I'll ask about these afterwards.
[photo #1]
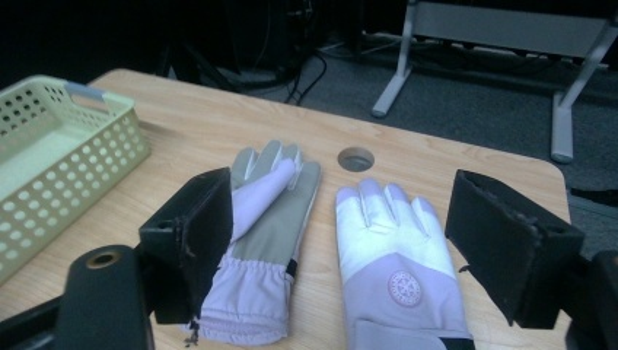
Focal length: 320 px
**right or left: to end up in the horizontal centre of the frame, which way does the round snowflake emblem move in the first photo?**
left

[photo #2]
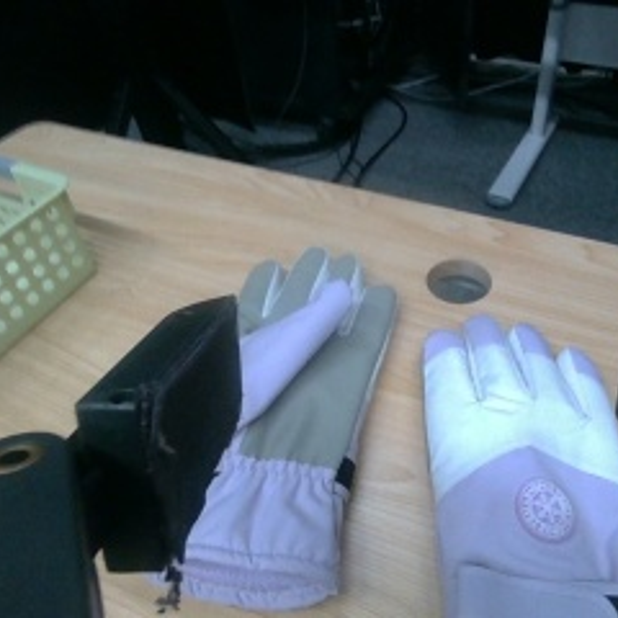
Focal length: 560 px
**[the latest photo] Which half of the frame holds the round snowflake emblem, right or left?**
right

